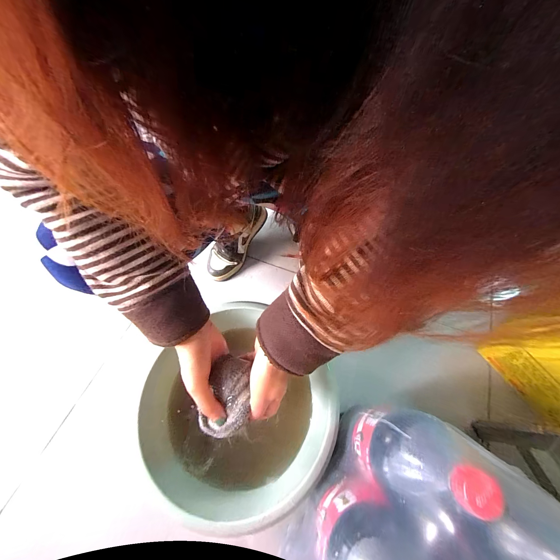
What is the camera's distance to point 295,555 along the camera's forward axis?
1.106 ft

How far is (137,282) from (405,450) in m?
0.324

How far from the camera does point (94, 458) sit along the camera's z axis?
1.795 feet

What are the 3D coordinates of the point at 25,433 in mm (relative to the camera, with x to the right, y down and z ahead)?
(-473, 285, 451)

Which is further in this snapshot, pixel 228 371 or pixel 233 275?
pixel 233 275

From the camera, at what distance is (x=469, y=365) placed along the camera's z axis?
1.881 feet

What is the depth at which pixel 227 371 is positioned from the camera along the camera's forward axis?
0.303 m

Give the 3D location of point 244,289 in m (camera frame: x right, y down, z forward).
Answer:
(-0.093, 0.025, 0.641)

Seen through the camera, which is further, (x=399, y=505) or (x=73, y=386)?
(x=73, y=386)

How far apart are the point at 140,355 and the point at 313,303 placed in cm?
56.8

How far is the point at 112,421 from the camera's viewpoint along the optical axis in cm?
57.0

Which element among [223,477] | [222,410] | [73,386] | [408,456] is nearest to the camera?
[408,456]

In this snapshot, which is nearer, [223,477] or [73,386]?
[223,477]

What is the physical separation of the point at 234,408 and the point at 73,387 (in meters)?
0.449

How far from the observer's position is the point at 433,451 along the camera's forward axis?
0.771ft

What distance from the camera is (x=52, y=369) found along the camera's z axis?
18.60 inches

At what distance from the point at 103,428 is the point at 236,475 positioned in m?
0.370

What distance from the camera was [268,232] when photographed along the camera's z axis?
2.218 feet

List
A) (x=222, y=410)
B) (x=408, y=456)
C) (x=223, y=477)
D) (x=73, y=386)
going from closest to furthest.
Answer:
(x=408, y=456) < (x=222, y=410) < (x=223, y=477) < (x=73, y=386)

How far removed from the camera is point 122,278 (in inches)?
9.96

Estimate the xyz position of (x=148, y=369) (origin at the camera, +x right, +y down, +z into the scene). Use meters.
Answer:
(-0.342, 0.234, 0.634)

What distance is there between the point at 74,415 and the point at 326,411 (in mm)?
528

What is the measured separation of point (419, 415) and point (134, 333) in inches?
24.19
